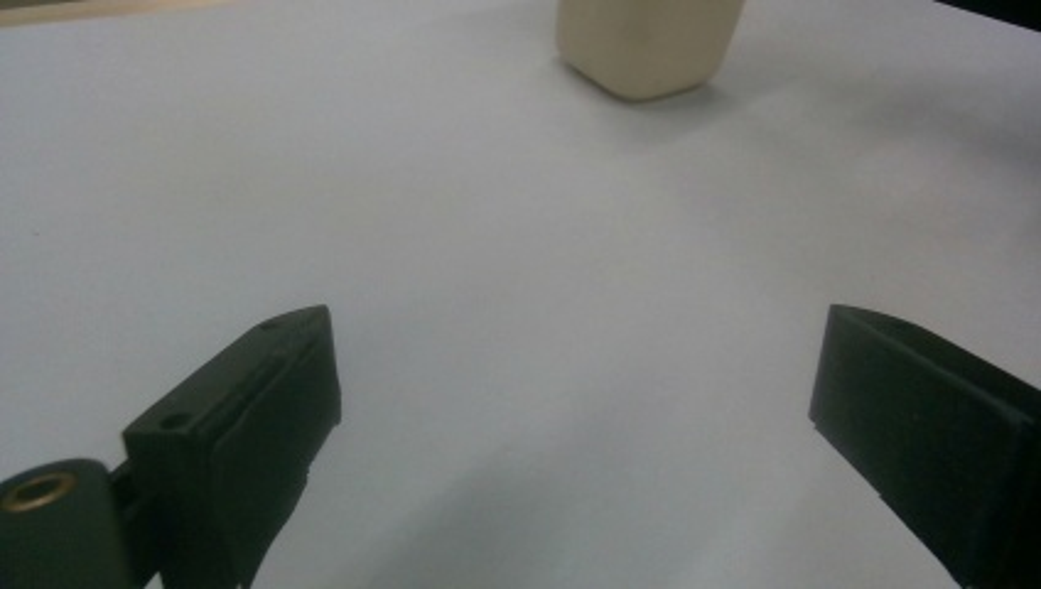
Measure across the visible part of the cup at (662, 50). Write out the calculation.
Actual size ≈ 9.3 cm
Edges: (558, 50), (725, 50)
Size in pixels = 725 − 558 = 167 px
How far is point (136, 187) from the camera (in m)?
0.212
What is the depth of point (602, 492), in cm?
14.4
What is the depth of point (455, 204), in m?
0.223
